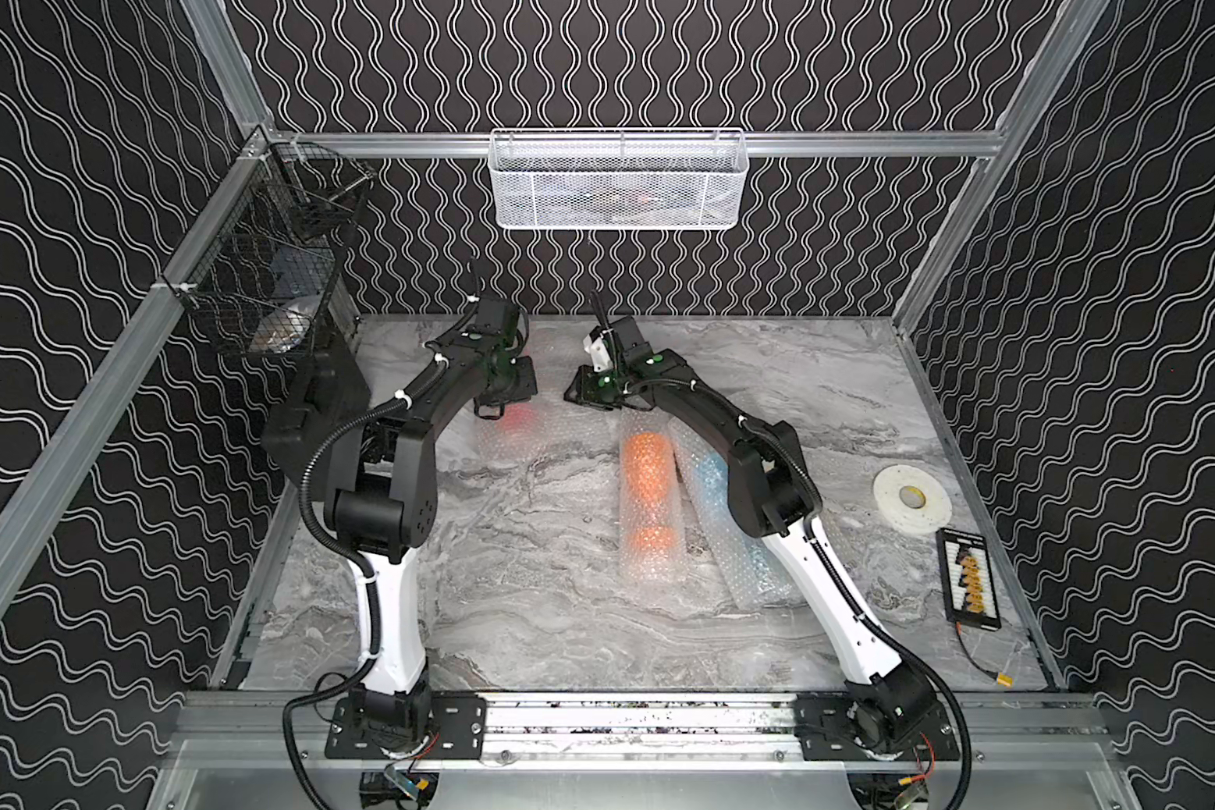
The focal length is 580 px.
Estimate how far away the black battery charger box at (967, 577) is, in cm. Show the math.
Real size ~ 13.8 cm
Edges: (960, 530), (974, 624)
Apparent size = sqrt((974 - 960)**2 + (624 - 530)**2) = 95 px
Depth = focal length * real size / apparent size = 580 * 13.8 / 95 = 84.3 cm
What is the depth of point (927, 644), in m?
0.827
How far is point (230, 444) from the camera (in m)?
0.869
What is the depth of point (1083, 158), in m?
0.812
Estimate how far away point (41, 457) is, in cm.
56.4
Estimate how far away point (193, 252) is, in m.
0.758
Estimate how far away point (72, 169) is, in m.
0.603
